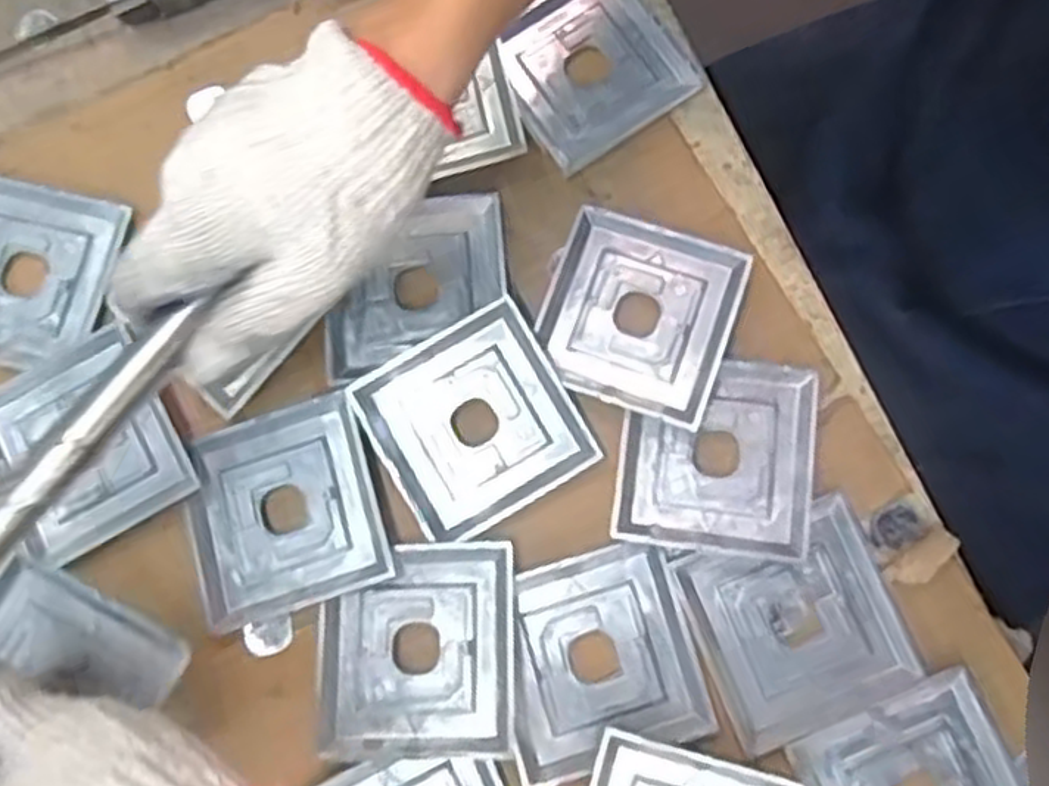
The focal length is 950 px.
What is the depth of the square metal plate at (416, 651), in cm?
43.6
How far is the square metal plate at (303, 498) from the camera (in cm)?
45.1
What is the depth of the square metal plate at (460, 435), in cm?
45.3
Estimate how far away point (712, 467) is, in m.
0.447
